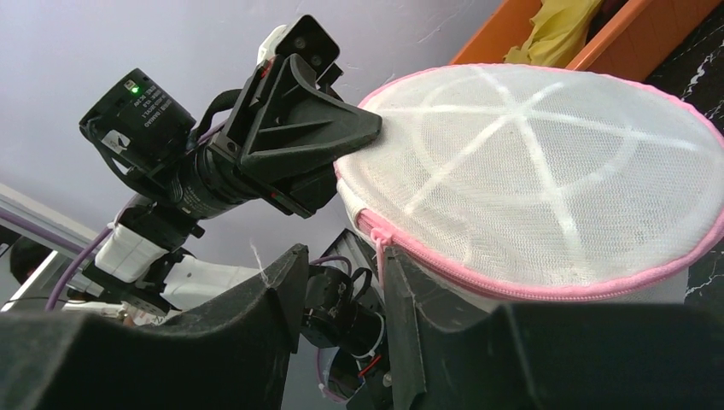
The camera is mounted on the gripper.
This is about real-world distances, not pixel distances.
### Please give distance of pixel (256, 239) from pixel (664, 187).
about 27.3 inches

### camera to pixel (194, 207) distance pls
about 11.7 inches

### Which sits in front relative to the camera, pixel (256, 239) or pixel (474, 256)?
pixel (474, 256)

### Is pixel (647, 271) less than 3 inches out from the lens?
no

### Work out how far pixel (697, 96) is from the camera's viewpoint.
about 14.0 inches

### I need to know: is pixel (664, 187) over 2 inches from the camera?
yes

